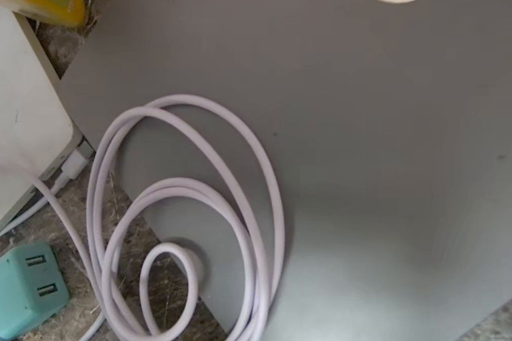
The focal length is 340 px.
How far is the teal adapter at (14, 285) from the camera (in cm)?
18.7
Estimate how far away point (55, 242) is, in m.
0.218
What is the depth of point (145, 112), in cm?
16.3
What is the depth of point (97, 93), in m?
0.185
